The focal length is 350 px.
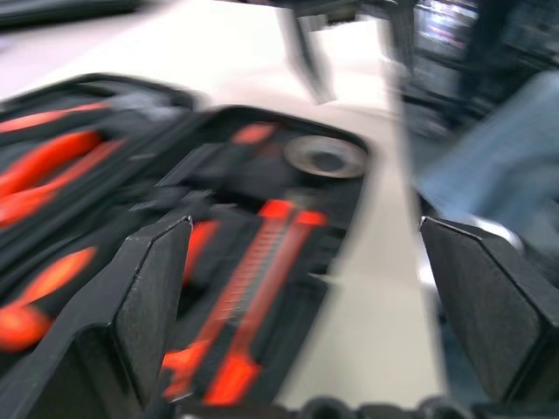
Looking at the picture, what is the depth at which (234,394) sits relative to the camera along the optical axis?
12.9 cm

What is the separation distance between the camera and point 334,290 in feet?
0.610

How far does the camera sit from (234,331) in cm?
14.7

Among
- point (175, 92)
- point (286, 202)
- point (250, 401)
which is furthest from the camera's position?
point (175, 92)

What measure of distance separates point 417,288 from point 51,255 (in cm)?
19.2

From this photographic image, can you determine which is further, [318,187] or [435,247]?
[318,187]

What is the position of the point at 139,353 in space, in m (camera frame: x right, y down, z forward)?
(-0.027, 0.028, 0.067)

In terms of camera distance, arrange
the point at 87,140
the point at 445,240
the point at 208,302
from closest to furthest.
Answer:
the point at 445,240, the point at 208,302, the point at 87,140

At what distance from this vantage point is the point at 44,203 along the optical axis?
19.0 centimetres

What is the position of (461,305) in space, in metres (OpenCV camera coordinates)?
(0.044, 0.023, 0.082)

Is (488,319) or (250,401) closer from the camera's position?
(488,319)

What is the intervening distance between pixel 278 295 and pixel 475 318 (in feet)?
0.315

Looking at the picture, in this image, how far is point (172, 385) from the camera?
130 mm

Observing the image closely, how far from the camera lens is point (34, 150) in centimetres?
23.4

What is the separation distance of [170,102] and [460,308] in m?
0.286

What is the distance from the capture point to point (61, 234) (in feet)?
0.582

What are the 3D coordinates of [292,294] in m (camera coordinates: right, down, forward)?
(0.006, 0.039, 0.161)

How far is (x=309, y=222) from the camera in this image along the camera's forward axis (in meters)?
0.194

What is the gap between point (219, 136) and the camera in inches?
10.94

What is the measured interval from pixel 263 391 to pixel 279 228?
8.4 centimetres

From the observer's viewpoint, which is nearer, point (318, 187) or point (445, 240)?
point (445, 240)

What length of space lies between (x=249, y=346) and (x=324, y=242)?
0.217ft

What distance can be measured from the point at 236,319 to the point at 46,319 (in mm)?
81
